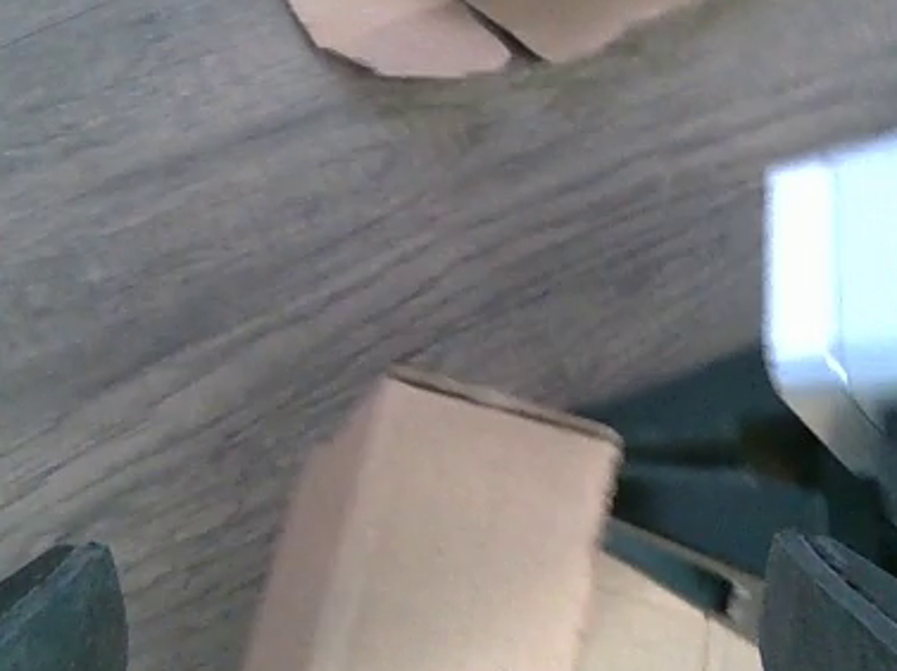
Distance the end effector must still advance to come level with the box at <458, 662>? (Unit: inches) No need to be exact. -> 2 in.
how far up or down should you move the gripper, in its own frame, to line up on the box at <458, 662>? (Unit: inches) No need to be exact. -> Down by 3 in.
